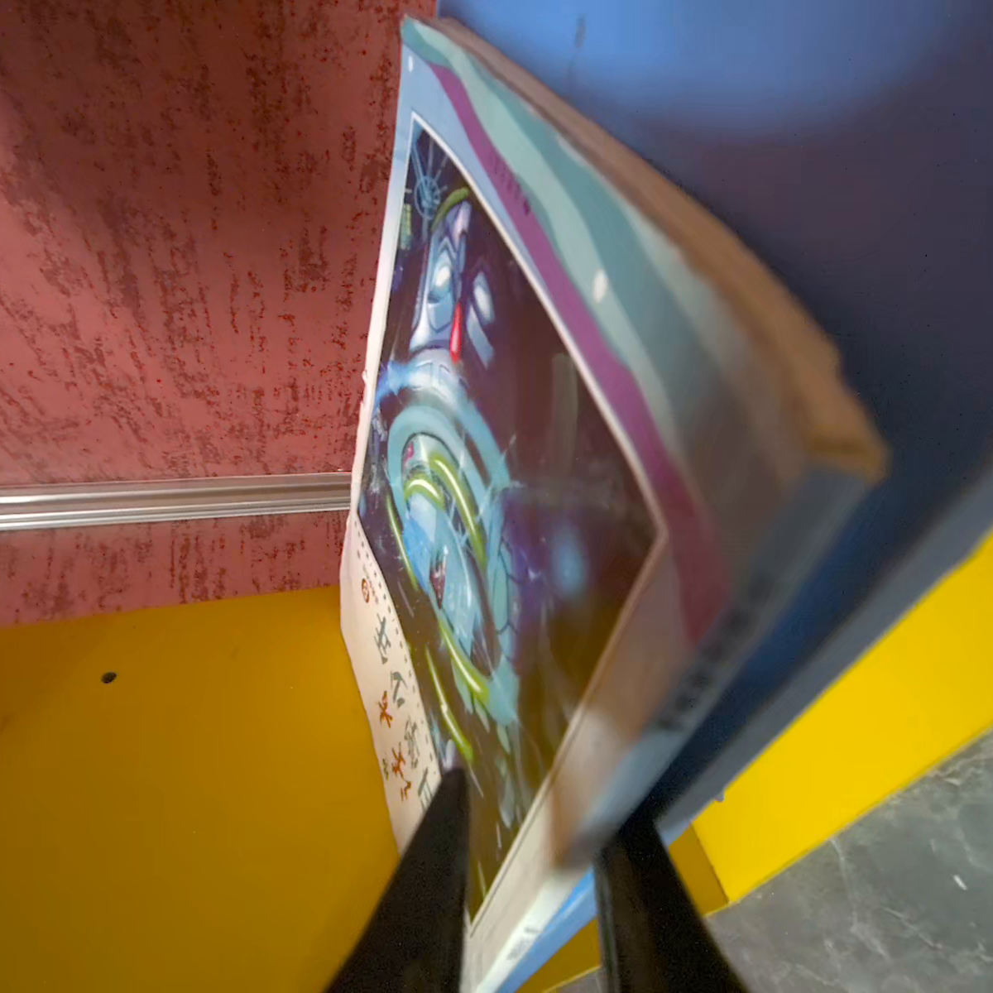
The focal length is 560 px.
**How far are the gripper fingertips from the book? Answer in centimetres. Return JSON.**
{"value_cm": 5.8}

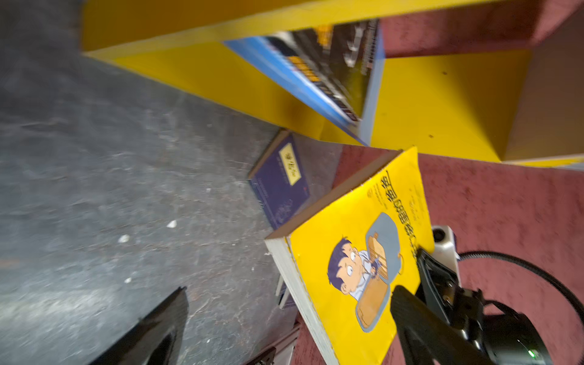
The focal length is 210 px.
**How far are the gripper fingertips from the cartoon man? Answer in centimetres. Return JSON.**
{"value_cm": 10.2}

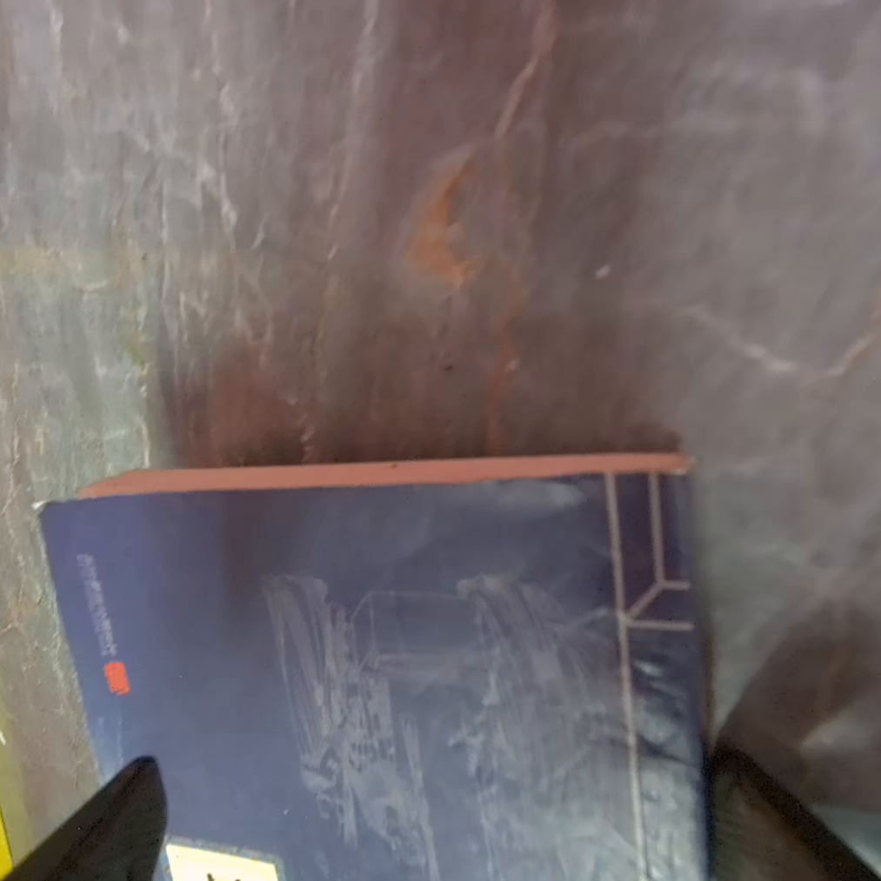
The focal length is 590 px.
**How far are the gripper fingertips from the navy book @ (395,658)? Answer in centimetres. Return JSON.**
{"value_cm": 2.0}

